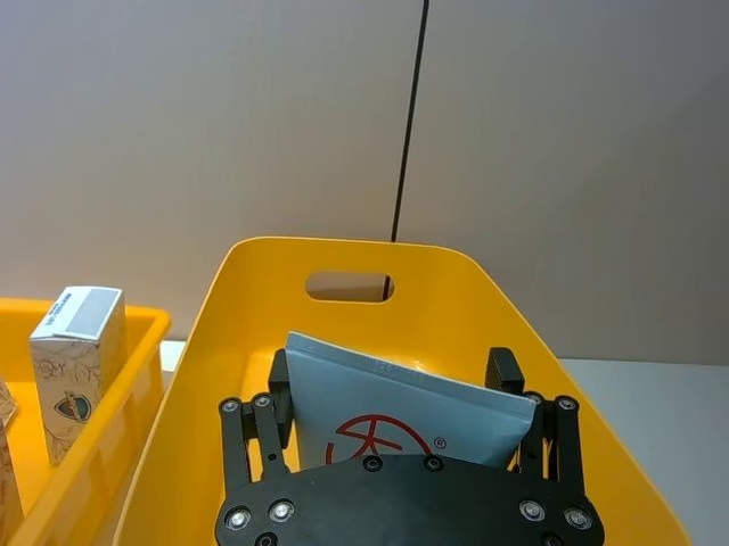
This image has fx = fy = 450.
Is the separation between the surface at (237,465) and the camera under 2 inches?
no
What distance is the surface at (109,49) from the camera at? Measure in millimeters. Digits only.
320
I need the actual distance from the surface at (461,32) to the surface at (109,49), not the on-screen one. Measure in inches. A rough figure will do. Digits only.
10
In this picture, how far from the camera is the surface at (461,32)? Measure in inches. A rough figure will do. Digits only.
13
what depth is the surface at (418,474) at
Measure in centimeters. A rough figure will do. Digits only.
12
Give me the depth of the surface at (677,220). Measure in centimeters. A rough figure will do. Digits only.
40
